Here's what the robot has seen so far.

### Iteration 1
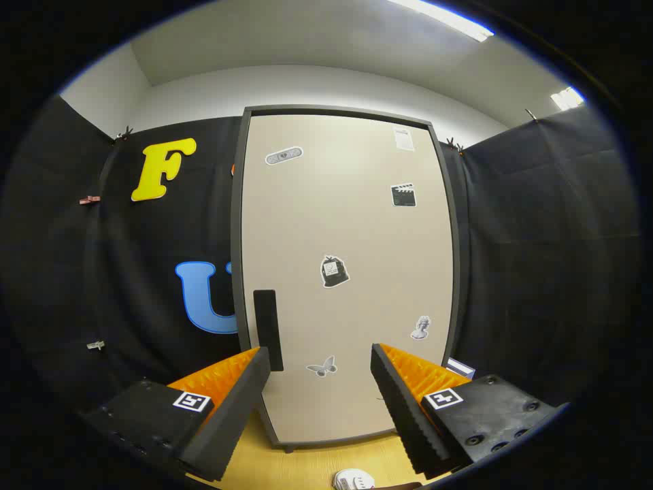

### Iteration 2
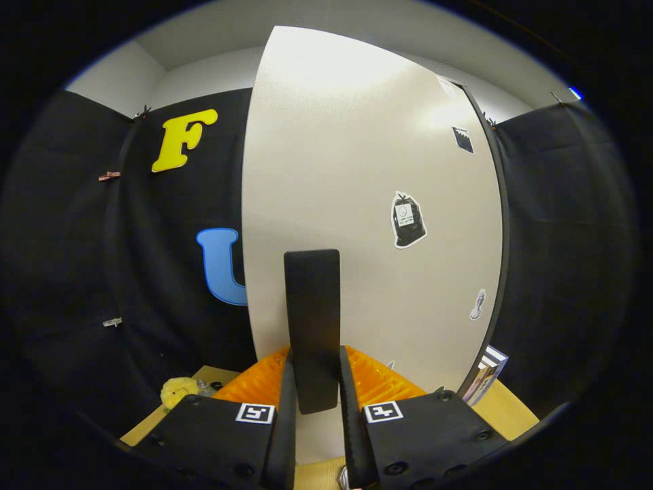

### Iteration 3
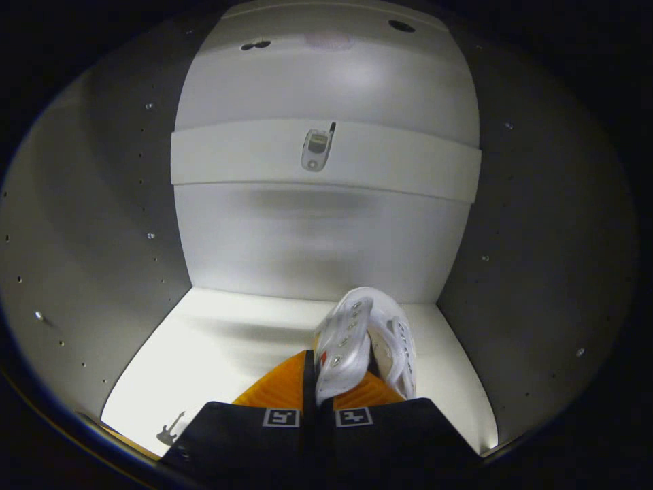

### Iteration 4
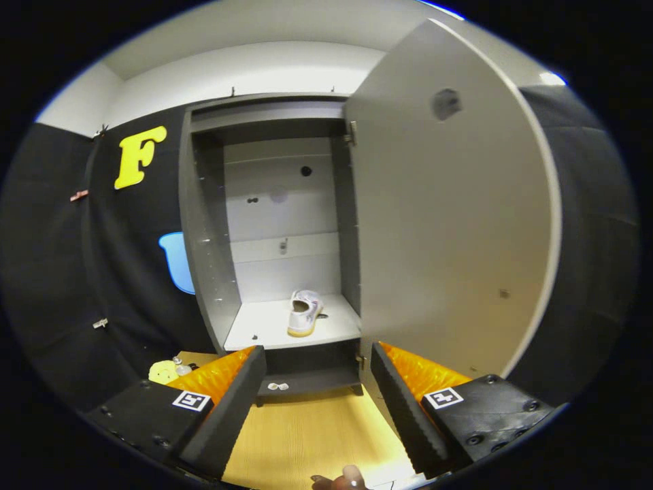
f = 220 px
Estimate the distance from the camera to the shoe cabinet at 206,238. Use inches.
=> 18.2 inches
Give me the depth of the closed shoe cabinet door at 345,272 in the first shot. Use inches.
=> 12.8 inches
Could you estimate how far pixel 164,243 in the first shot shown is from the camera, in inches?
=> 25.8 inches
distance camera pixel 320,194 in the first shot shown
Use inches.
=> 13.0 inches
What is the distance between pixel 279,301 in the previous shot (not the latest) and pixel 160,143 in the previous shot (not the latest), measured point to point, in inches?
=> 10.2 inches
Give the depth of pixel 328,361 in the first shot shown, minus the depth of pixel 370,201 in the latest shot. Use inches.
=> -3.4 inches
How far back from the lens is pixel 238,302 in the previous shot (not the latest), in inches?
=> 9.6 inches
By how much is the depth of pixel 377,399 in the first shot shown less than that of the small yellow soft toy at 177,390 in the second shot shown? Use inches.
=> 2.7 inches
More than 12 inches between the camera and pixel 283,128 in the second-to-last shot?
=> no
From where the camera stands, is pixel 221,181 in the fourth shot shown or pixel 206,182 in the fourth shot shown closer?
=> pixel 206,182 in the fourth shot shown
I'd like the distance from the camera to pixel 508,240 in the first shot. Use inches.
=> 30.2 inches
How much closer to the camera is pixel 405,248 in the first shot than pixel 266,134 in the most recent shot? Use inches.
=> 7.8 inches
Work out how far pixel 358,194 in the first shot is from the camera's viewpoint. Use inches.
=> 13.5 inches
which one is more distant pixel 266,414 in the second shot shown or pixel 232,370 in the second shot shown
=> pixel 232,370 in the second shot shown
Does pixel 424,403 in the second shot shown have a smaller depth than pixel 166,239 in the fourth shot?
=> yes
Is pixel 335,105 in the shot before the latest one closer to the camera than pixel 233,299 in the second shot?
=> yes
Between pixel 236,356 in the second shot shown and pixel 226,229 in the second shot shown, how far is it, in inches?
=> 20.4 inches
